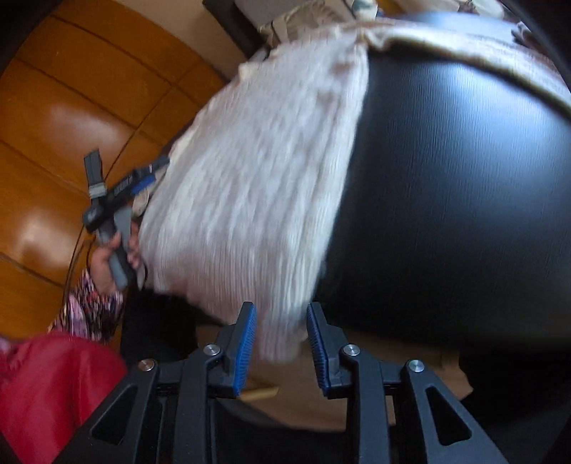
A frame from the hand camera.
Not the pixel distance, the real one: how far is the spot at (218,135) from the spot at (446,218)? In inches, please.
Around 12.6 inches
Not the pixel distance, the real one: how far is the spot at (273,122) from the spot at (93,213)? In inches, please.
Around 10.8 inches
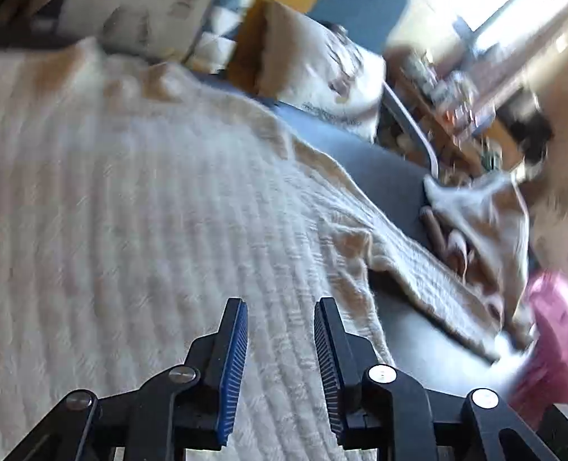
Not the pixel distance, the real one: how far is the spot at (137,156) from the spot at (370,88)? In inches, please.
Around 36.9 inches
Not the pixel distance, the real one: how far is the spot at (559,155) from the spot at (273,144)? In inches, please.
Around 105.1 inches
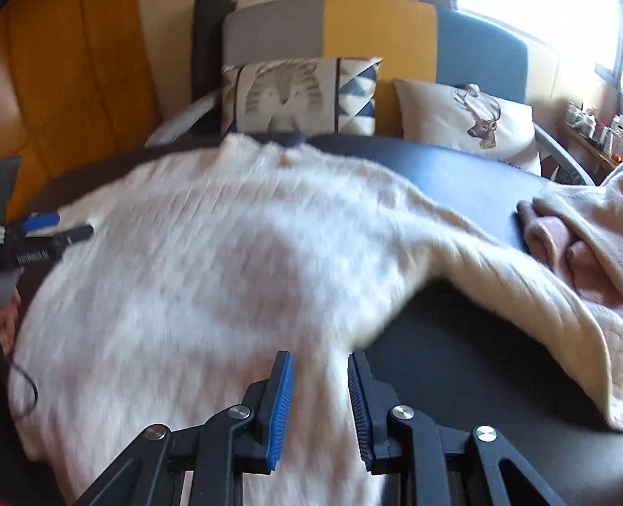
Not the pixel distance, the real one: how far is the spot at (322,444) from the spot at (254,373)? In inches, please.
Around 2.1 inches
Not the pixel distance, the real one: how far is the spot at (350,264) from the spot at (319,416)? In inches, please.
Around 3.8 inches
